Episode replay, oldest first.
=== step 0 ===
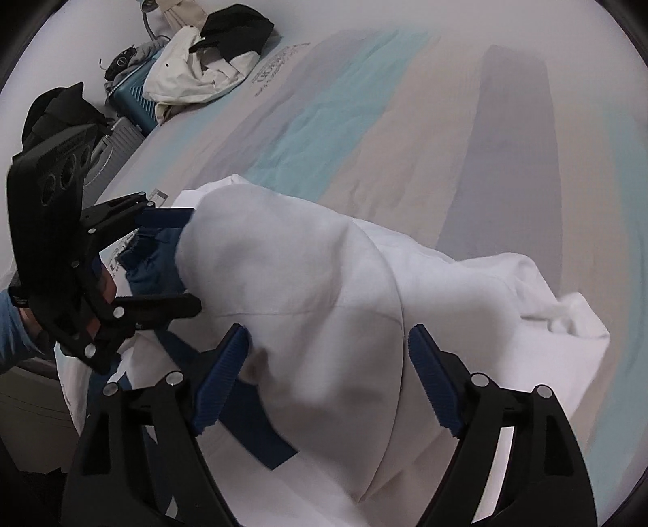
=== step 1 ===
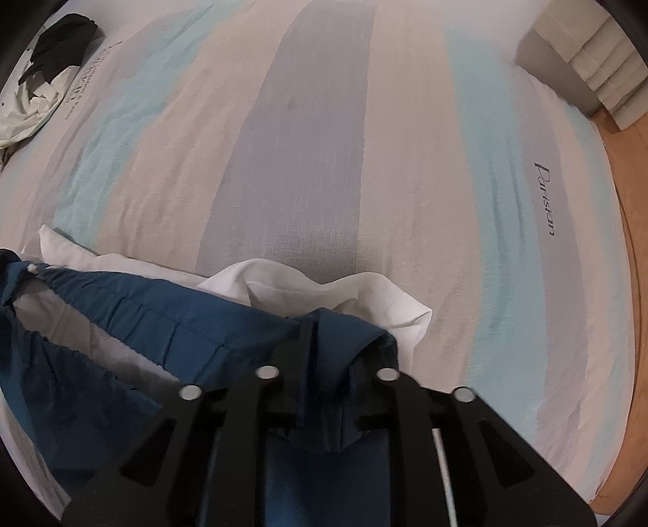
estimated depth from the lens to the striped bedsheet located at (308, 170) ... 0.242 m
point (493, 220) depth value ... 0.258 m
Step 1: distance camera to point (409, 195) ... 0.250 m
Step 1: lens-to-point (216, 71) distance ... 0.260 m
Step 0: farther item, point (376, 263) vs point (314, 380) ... Point (376, 263)
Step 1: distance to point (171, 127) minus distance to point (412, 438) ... 0.181 m
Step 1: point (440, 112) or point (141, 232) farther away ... Point (440, 112)
